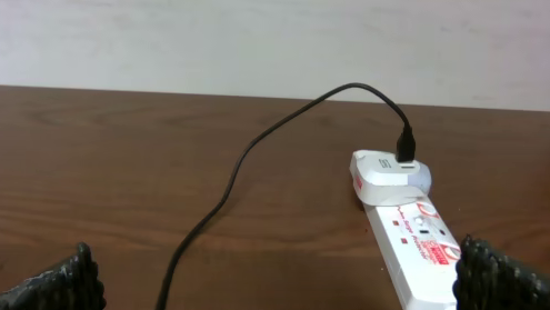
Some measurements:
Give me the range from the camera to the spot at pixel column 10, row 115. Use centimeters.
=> approx. 52.1cm
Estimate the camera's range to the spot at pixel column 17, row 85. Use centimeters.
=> approx. 59.5cm
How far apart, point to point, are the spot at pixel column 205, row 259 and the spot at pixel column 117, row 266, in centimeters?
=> approx. 7.2cm
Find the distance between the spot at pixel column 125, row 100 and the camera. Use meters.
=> approx. 0.578m
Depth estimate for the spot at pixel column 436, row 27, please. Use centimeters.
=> approx. 56.5cm
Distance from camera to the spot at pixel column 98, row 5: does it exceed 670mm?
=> no
